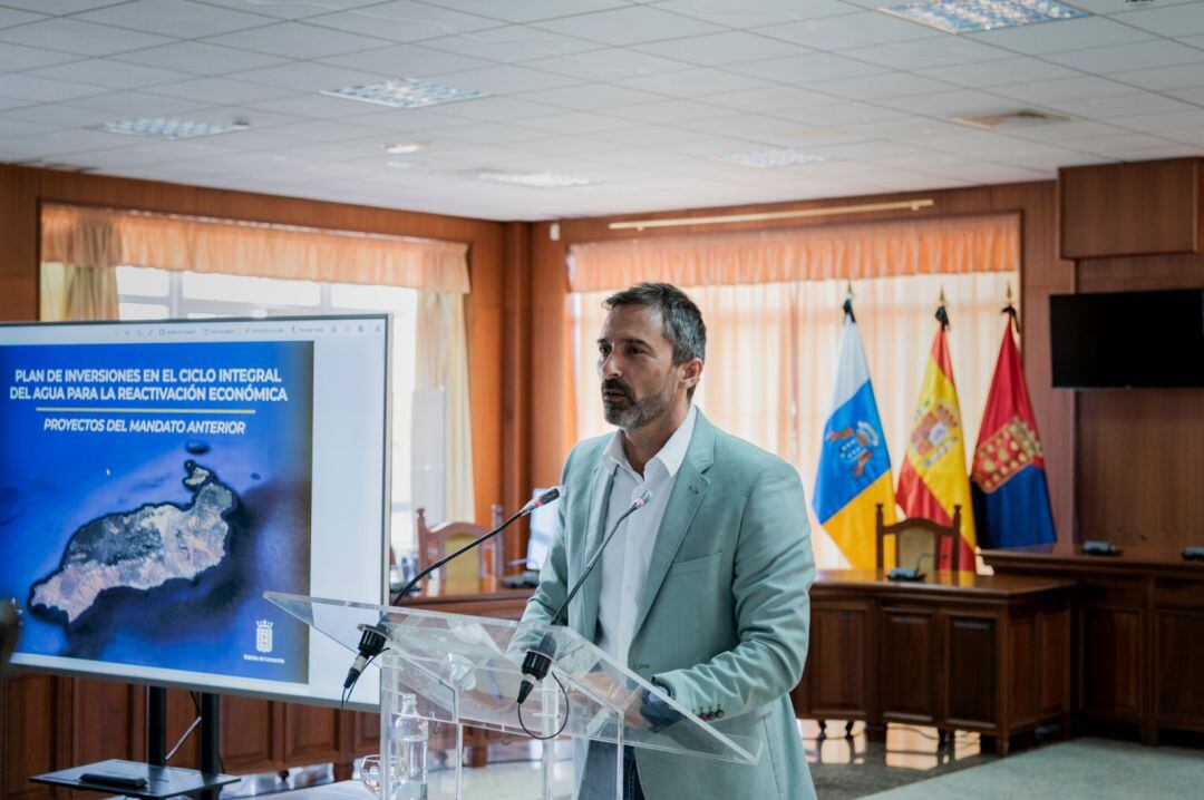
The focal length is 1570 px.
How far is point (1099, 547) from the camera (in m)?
8.938
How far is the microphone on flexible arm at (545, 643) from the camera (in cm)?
237.1
